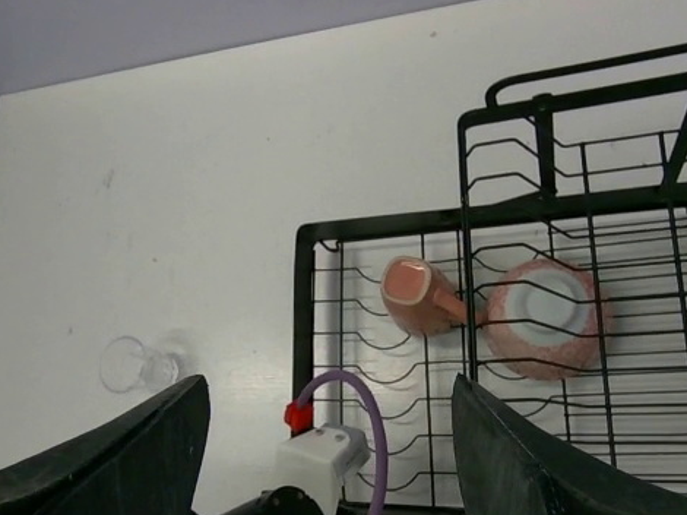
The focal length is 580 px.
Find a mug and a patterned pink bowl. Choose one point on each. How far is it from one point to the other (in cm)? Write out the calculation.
Mug: pixel (418, 297), depth ≈ 49.8 cm
Patterned pink bowl: pixel (543, 329), depth ≈ 49.2 cm
Difference across the image ≈ 11.0 cm
Depth difference = 49.8 - 49.2 = 0.6 cm
Straight-line distance = √(difference across the image² + depth difference²) = √(11.0² + 0.6²) = 11.0 cm
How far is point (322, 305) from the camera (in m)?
0.635
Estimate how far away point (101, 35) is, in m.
0.775
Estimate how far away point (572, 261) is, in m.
0.555
